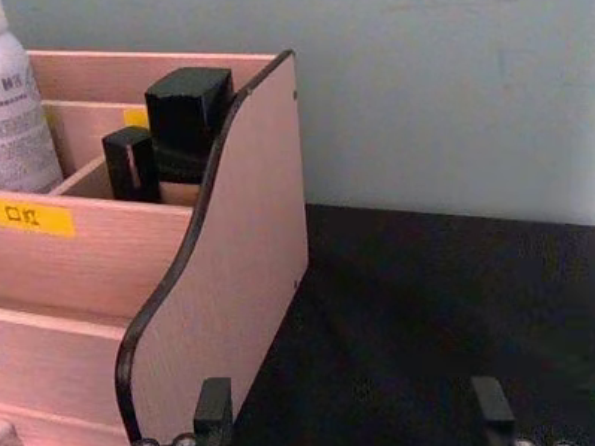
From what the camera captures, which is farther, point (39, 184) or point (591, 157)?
point (591, 157)

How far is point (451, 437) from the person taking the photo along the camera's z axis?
0.842 ft

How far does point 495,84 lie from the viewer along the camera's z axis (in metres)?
0.377

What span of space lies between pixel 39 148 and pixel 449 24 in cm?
25.2

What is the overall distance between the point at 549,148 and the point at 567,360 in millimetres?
160

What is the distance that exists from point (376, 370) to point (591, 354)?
0.109 meters

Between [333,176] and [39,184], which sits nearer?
[39,184]

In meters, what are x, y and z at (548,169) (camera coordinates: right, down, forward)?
(0.173, -0.037, 0.397)

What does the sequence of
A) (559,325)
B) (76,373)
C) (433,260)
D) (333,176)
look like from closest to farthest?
(76,373) → (559,325) → (433,260) → (333,176)

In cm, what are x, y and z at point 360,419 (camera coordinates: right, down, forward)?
(2.9, 9.0, 26.9)

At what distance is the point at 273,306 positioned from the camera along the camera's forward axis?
1.037ft

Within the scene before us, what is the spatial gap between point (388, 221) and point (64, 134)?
0.715ft

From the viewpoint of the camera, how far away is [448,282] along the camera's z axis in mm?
349

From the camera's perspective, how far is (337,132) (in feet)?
1.400

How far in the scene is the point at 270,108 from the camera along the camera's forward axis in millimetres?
284

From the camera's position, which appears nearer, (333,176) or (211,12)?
(211,12)

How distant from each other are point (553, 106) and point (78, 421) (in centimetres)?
32.8

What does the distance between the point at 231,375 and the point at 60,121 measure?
156mm

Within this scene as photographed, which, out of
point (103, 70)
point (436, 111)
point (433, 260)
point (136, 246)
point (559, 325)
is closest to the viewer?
point (136, 246)

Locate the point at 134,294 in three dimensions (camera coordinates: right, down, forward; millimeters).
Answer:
(-72, 32, 265)

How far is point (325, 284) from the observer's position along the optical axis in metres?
0.357

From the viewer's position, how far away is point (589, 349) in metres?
0.293

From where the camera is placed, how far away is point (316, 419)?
0.889 feet
